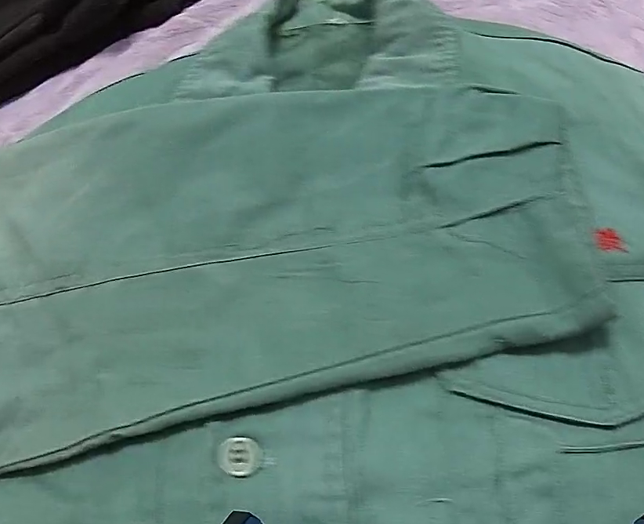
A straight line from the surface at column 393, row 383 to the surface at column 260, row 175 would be 12.5 centimeters long.
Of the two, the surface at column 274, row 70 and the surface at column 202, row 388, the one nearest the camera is the surface at column 202, row 388.
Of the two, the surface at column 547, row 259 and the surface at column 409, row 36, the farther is the surface at column 409, row 36.
